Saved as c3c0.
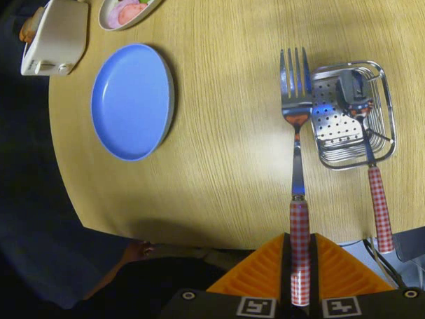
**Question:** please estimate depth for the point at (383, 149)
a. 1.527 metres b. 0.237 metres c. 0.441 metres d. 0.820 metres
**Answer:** b.

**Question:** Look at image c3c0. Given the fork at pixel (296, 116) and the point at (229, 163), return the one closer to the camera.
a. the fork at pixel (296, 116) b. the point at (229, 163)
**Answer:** a.

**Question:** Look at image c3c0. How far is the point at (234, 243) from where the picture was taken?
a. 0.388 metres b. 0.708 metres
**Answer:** a.

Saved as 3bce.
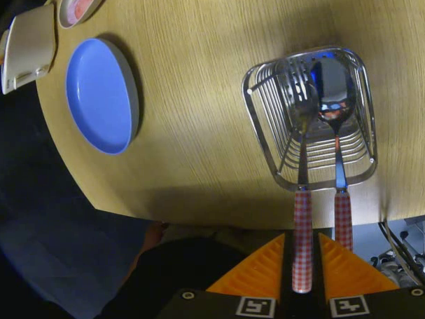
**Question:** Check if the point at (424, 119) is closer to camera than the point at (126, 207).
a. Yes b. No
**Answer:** a.

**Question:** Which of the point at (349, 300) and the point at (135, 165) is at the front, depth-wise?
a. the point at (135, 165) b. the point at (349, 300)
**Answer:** b.

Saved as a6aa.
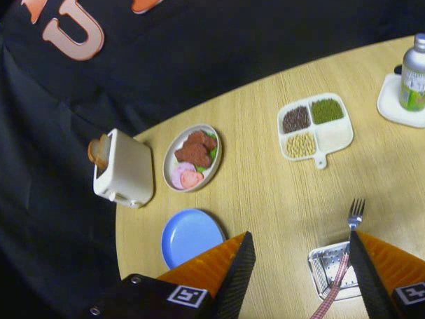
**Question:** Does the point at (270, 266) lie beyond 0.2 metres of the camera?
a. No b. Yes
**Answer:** b.

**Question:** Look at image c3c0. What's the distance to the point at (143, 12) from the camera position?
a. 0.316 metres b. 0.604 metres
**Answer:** a.

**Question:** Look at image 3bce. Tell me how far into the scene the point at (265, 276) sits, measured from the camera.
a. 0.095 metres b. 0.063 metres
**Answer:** a.

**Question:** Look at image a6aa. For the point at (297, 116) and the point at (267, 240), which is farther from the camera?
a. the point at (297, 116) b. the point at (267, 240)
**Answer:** a.

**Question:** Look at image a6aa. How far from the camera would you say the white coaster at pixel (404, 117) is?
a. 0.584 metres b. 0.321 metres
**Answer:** b.

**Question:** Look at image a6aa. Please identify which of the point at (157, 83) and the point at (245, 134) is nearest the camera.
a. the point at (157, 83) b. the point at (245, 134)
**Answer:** b.

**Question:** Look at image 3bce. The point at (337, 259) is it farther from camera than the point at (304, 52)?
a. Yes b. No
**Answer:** b.

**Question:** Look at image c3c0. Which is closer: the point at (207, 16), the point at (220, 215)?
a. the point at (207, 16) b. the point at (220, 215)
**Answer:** a.

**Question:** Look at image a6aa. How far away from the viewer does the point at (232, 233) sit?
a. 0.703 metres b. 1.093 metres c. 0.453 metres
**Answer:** c.

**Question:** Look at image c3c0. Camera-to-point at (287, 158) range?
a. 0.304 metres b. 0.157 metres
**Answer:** a.

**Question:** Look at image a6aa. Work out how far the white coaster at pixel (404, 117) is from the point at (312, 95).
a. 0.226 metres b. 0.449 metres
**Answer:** a.

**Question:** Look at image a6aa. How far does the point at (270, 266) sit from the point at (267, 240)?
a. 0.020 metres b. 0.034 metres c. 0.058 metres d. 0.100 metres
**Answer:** c.

